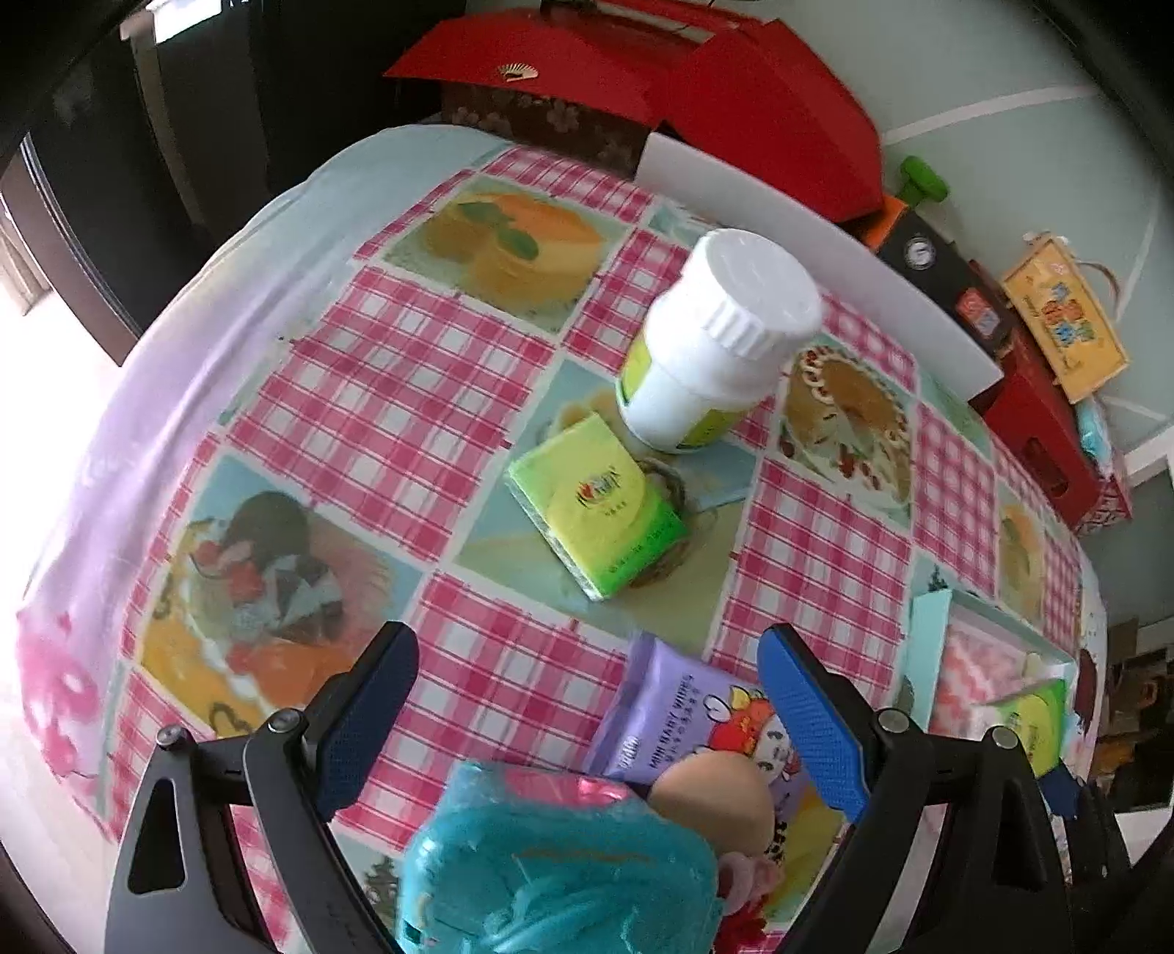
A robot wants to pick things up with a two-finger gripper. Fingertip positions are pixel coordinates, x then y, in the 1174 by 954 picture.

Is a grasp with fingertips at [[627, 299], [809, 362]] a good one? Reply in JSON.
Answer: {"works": true}

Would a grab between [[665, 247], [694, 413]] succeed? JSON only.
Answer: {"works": true}

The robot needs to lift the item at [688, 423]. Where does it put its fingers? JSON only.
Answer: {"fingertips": [[646, 273], [801, 393]]}

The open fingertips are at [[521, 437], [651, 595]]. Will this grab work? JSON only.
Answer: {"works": true}

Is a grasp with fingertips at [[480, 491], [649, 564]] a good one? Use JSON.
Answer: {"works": false, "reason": "finger_hits_object"}

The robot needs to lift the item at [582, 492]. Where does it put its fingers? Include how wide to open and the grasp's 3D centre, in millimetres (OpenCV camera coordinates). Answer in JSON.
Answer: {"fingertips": [[531, 443], [650, 580]], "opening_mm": 77, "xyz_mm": [2, 3, 188]}

